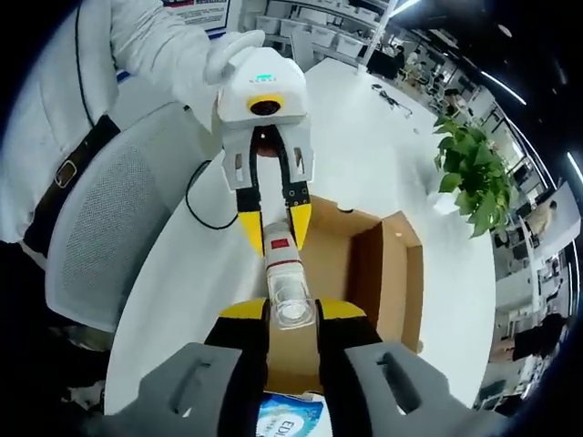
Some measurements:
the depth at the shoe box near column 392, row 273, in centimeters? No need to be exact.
29 cm
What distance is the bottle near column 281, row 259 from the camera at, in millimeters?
148 mm
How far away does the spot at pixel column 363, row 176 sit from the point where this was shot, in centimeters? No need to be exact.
49 cm
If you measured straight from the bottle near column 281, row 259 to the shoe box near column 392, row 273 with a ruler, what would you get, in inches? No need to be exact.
10 in
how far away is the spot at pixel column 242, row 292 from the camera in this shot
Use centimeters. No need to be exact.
29 cm
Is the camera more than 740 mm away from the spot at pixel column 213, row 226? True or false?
false
